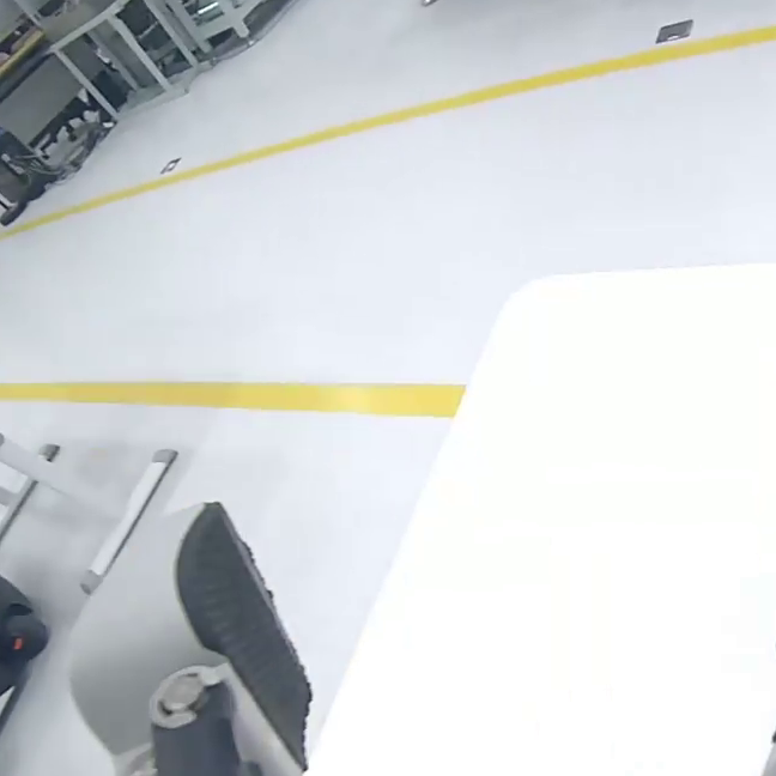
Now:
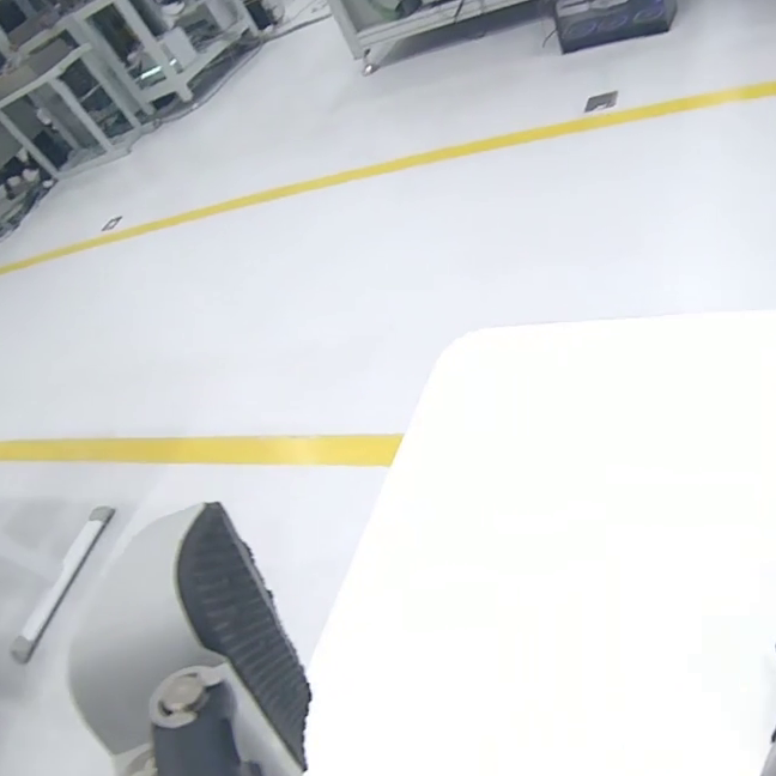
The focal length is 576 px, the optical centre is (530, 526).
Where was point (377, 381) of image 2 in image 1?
[432, 329]
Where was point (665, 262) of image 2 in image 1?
[738, 208]
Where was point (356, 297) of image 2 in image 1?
[412, 242]
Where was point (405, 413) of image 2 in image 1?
[465, 366]
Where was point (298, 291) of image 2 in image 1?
[354, 235]
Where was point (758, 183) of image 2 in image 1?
out of view
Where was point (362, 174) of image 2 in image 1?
[419, 112]
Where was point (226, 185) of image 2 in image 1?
[283, 124]
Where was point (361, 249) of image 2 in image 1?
[417, 192]
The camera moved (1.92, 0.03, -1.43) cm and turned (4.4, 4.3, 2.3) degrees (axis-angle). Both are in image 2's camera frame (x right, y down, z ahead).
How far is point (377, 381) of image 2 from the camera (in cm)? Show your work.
Match in image 1: (432, 329)
Lens distortion: small
With the camera's turn undone = (432, 329) rotated by (-4.4, -4.3, -2.3) degrees = (383, 379)
Parallax in x = 383 - 377 = 6 px, too small to triangulate
Depth by eye ≈ 163.1 cm
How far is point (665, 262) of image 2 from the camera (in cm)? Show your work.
Match in image 1: (738, 208)
Lens distortion: too large to triangulate
Depth by eye ≈ 150.5 cm
